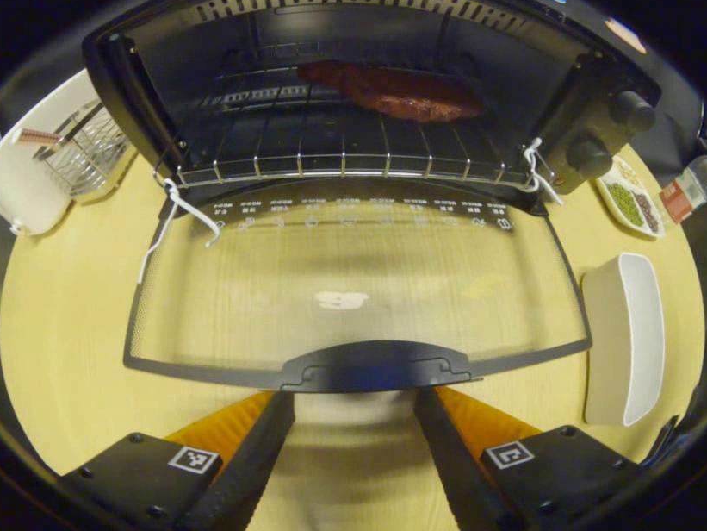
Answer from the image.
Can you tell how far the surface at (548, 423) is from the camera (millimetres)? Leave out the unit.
126
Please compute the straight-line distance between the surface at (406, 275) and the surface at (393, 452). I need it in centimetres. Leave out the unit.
12.6
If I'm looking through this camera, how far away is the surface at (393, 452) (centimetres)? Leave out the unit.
12.5
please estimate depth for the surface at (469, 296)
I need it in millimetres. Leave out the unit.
167
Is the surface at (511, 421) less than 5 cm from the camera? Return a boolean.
False
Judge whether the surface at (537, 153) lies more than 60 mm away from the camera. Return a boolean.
True
